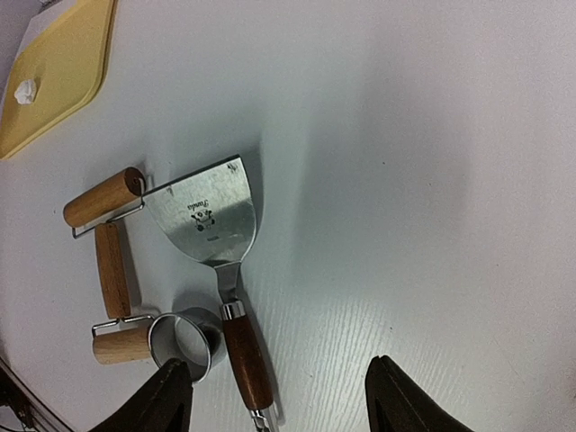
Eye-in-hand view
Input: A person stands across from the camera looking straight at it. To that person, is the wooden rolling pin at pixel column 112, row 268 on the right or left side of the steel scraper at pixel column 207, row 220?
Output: Right
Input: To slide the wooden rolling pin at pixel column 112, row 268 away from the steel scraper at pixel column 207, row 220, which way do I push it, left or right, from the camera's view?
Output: Left
